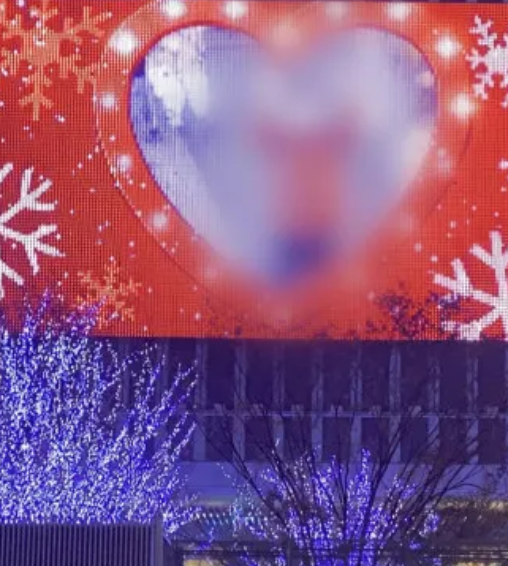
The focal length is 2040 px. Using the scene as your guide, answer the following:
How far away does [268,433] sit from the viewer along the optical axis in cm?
5151

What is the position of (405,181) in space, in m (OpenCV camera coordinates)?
(5.08, -3.41, 68.14)

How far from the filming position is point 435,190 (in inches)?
2672

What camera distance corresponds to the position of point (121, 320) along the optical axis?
220ft

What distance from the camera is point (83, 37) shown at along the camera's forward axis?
6874 centimetres

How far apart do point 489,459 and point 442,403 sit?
2434 mm

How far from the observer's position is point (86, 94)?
6840 cm

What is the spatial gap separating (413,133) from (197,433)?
12.3 metres

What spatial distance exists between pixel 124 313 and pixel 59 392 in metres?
7.61

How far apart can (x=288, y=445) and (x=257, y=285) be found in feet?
49.7

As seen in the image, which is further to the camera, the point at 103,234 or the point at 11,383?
the point at 103,234

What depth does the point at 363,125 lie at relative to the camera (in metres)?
68.8

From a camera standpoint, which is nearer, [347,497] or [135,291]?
[347,497]

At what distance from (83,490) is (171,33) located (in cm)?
2284

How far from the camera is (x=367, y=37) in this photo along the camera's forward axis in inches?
2708

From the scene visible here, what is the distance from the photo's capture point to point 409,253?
6753 centimetres

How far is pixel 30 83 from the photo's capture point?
68.6 meters

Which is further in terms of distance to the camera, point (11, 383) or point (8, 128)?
point (8, 128)

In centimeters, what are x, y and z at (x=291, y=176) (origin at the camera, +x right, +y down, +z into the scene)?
(127, -358, 6854)

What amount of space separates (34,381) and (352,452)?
9.86 meters

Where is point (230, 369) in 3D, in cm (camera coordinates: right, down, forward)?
(-77, 282, 6722)
